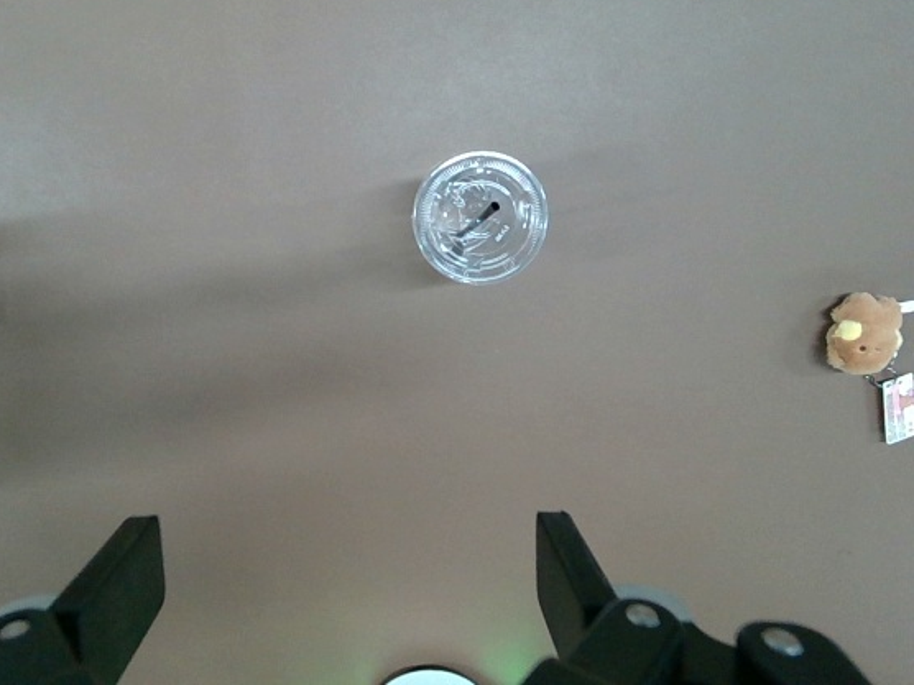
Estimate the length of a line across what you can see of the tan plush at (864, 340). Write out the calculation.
Physical size ≈ 8.0 cm
Opposite edges: (864, 293), (864, 375)
Size in pixels = 375 - 293 = 82 px
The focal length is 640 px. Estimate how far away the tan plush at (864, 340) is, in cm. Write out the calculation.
Depth = focal length × physical size / size in pixels = 640 × 8.0 / 82 = 62.4 cm
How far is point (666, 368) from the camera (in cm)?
63.2
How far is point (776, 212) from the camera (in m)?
0.599
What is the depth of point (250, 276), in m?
0.617
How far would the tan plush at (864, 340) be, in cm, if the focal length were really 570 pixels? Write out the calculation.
Depth = focal length × physical size / size in pixels = 570 × 8.0 / 82 = 55.6 cm
